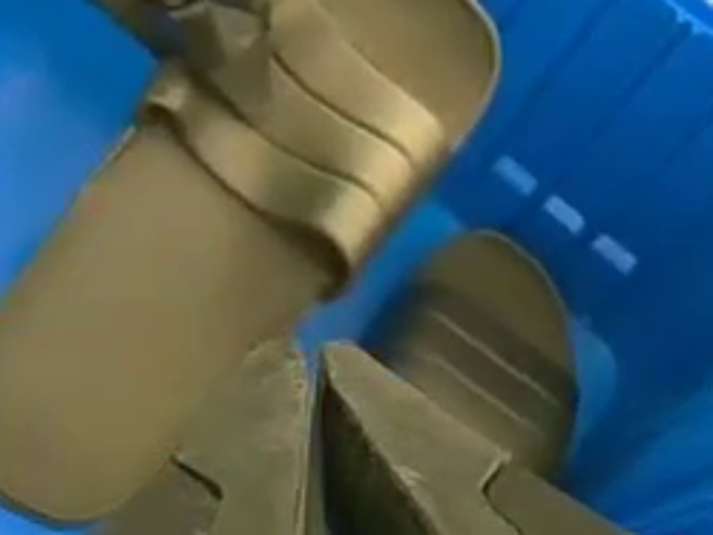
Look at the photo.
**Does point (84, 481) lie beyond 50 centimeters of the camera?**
no

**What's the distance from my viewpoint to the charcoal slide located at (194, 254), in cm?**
roughly 33.8 centimeters

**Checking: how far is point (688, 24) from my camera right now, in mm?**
roughly 390 millimeters

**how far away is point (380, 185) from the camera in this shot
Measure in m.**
roughly 0.345 meters

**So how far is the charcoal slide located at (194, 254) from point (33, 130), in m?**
roughly 0.210 meters

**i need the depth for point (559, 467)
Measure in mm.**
roughly 435 millimeters

